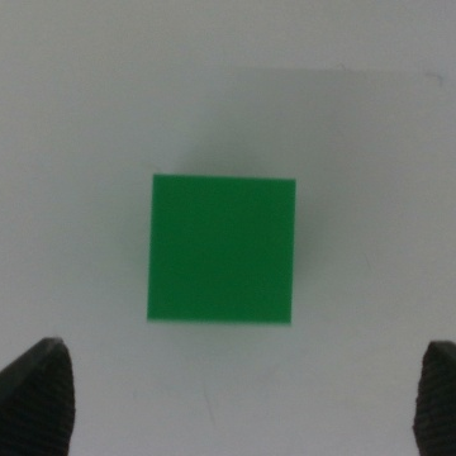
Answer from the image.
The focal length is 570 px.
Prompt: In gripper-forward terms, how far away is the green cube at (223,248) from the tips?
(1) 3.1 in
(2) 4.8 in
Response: (1) 3.1 in

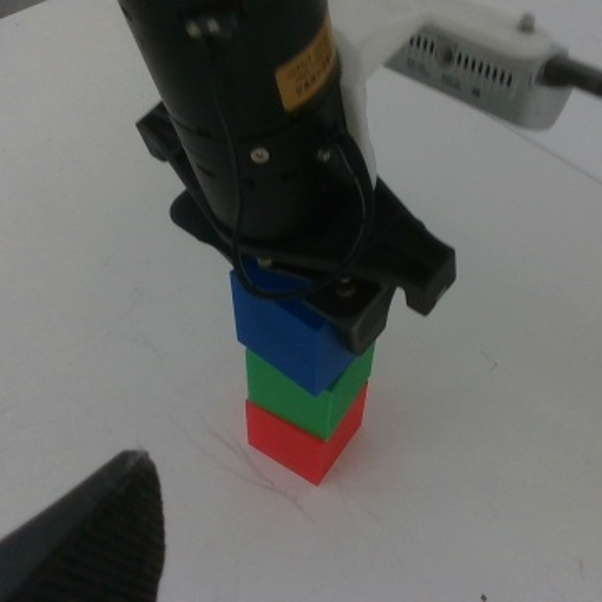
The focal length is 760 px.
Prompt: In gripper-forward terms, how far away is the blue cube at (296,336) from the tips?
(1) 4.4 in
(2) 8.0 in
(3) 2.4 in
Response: (2) 8.0 in

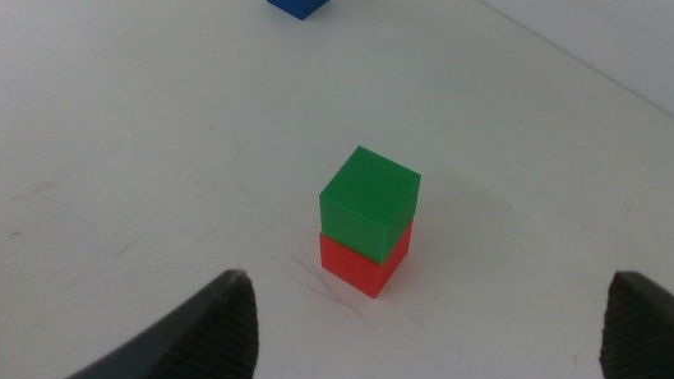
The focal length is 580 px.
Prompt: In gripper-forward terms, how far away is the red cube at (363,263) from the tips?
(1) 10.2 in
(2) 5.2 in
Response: (1) 10.2 in

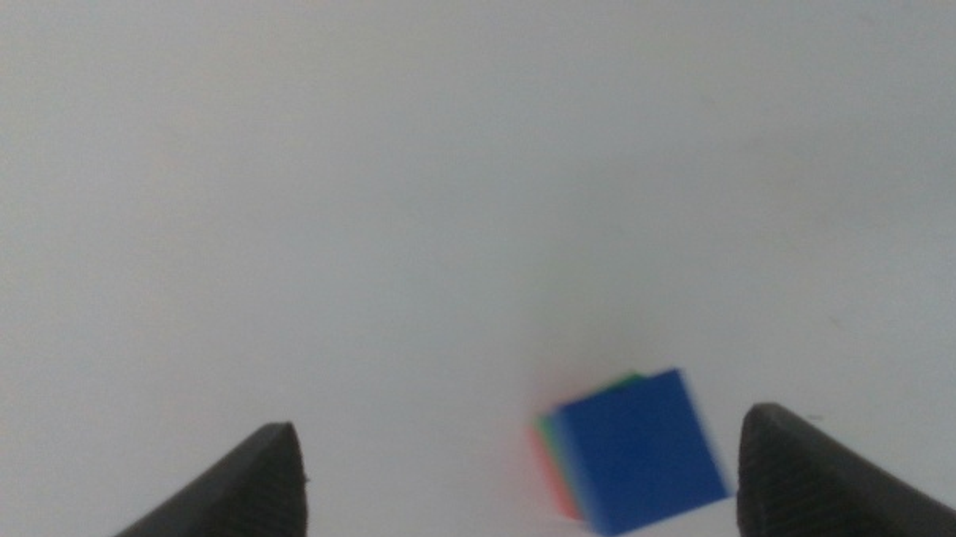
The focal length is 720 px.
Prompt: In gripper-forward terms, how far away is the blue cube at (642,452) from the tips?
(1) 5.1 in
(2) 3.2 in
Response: (1) 5.1 in

